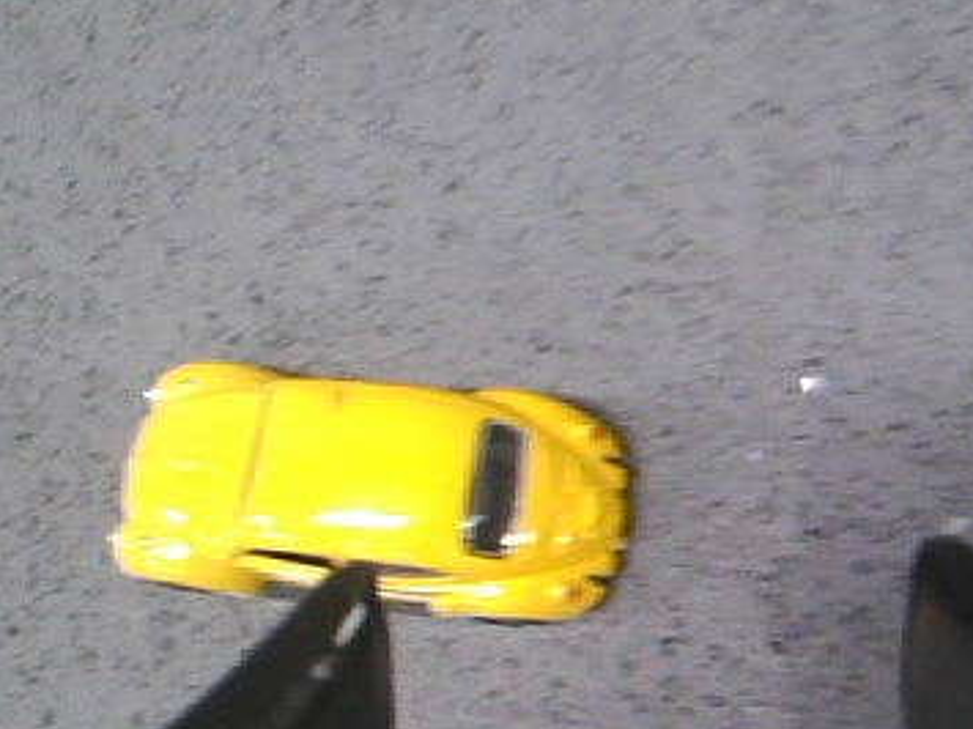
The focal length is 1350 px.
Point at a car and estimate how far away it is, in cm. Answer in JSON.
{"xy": [481, 502], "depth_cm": 25.7}
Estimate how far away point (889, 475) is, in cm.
28.2
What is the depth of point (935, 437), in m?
0.28
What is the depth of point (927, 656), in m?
0.11
